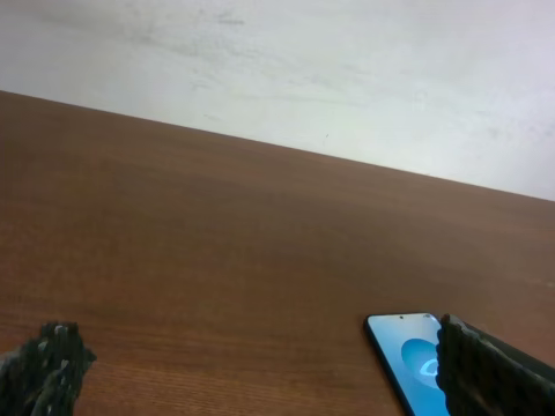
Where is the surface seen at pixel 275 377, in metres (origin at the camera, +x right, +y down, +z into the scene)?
(-0.001, 0.124, 0.275)

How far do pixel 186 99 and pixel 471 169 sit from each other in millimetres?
495

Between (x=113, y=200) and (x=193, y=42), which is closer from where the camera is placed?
(x=113, y=200)

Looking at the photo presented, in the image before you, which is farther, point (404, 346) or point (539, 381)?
point (404, 346)

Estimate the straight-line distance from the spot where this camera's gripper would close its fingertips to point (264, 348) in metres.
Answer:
0.212

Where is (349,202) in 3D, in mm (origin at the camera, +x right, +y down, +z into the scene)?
(99, -7, 519)

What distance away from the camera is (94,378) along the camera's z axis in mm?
242

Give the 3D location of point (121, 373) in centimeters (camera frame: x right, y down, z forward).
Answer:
(-10.6, 11.3, 24.9)

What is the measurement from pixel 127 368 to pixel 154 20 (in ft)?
1.540

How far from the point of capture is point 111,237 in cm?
35.5

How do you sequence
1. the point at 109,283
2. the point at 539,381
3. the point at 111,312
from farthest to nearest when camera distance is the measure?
the point at 109,283, the point at 111,312, the point at 539,381

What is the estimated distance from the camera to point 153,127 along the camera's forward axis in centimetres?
57.5

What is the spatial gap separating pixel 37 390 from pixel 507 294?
18.50 inches

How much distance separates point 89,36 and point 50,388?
583 mm

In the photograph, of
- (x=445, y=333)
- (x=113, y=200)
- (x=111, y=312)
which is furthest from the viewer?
(x=113, y=200)

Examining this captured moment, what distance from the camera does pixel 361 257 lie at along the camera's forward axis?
421 mm

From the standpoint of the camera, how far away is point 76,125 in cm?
52.6

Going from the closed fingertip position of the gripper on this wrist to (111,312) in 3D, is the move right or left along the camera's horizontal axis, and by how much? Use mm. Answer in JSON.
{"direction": "left", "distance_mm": 125}

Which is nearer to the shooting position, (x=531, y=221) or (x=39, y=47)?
(x=39, y=47)

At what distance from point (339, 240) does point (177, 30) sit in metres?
0.375

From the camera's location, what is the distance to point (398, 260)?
0.433 metres

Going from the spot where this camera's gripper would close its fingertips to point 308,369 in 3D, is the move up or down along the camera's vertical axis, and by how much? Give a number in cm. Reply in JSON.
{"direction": "down", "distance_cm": 8.9}

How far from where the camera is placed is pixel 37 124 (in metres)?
0.503

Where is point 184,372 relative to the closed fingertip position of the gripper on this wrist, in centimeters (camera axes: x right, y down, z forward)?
(-6.1, 8.2, 16.6)

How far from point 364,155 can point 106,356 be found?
1.663 ft

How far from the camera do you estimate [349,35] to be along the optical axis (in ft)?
1.769

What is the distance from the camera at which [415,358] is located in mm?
309
